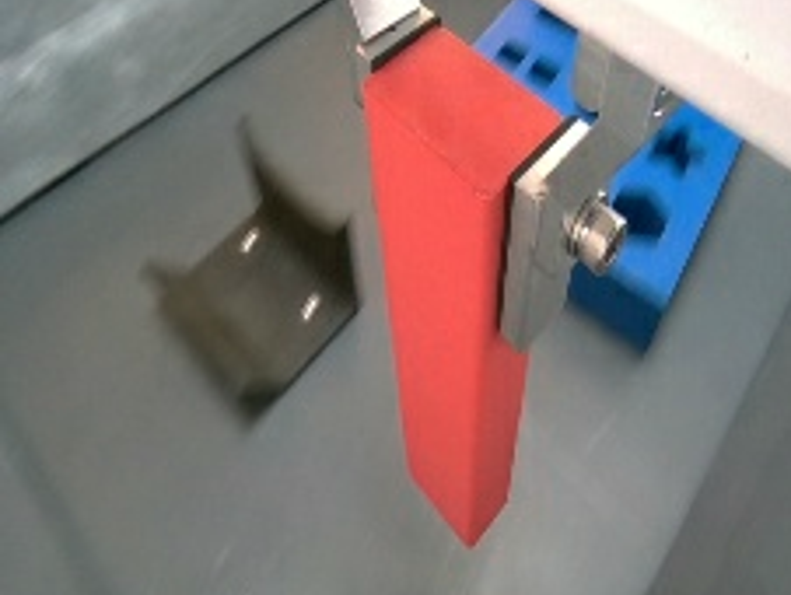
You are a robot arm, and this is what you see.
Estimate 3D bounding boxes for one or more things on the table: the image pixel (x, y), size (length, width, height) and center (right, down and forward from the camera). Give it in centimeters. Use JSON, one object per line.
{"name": "black metal bracket", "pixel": [281, 285], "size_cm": [11.9, 11.0, 5.0], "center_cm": [-10.6, 0.3, 41.5]}

